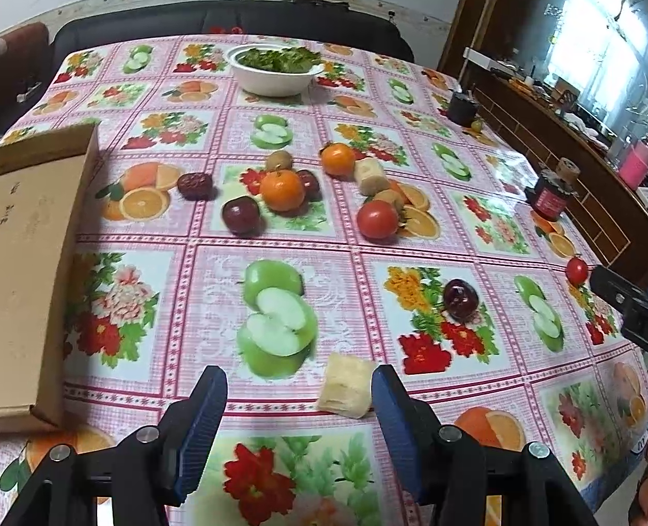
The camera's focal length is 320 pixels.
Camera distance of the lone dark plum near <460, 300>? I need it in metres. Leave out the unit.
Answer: 0.212
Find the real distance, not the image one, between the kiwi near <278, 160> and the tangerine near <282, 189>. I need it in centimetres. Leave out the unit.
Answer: 5.2
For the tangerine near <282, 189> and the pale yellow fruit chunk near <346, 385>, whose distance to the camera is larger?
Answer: tangerine
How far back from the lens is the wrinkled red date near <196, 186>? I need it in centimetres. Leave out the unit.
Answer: 23.9
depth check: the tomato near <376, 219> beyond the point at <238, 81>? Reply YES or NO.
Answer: NO.
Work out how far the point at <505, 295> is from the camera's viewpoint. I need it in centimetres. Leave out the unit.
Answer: 25.4
